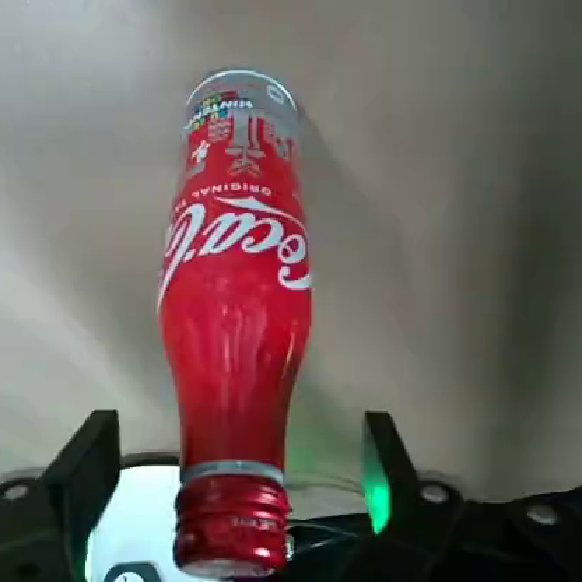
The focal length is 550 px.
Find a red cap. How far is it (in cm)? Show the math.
Location: (231, 526)
Opposite edges: (176, 527), (284, 527)
Span in pixels = 284 - 176 = 108 px
True span: about 2.6 cm
Depth = focal length * true span / span in pixels = 550 * 2.6 / 108 = 13.2 cm
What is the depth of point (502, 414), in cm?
48.1
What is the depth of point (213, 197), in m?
0.178
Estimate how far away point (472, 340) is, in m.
0.392
